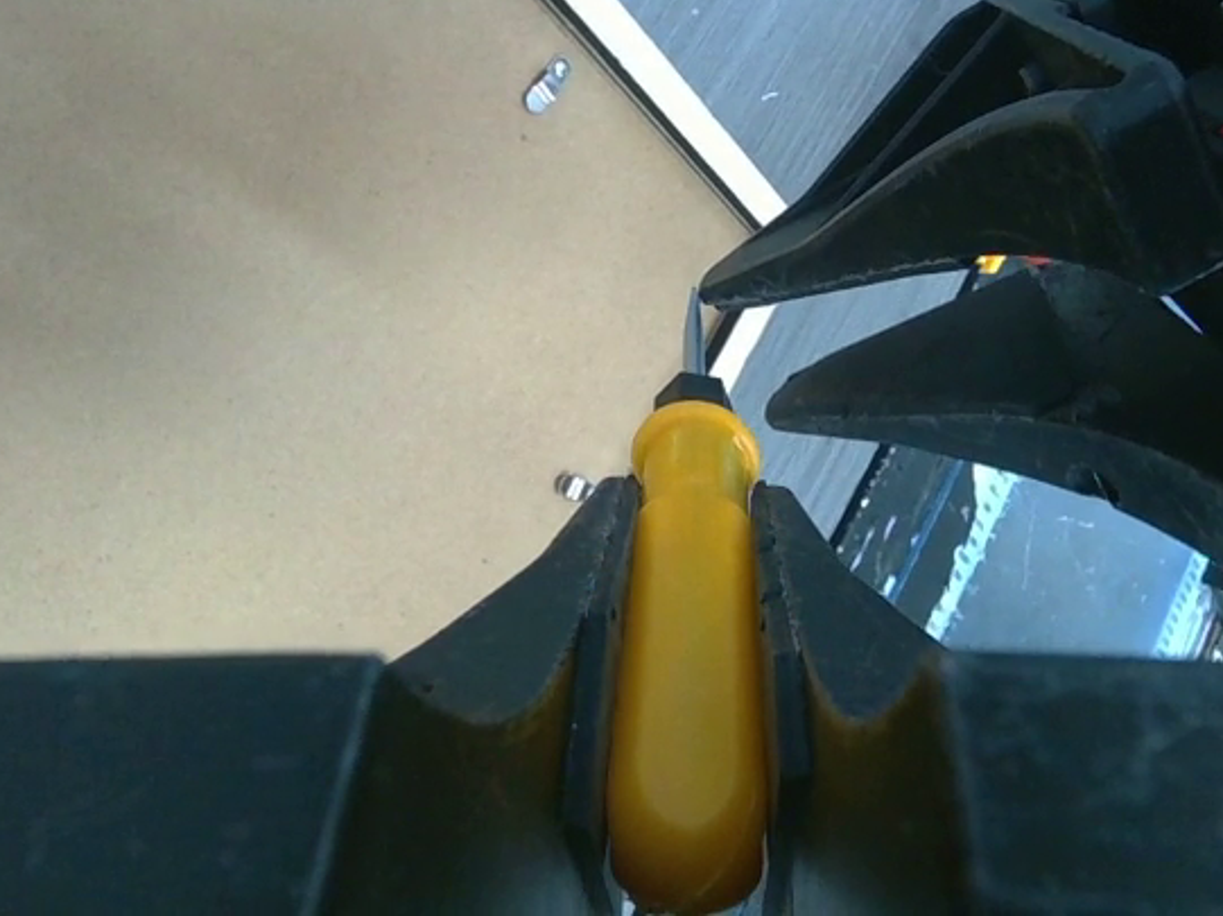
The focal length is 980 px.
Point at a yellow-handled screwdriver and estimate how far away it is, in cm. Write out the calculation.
Position in the image: (688, 571)
Endpoints: (625, 602), (756, 602)
Span in the image = 756 - 625 = 131 px
Actual span ≈ 1.3 cm
Depth = focal length * actual span / span in the image = 980 * 1.3 / 131 = 9.7 cm
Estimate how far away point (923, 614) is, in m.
0.558
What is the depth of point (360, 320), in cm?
29.0
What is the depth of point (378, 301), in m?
0.293
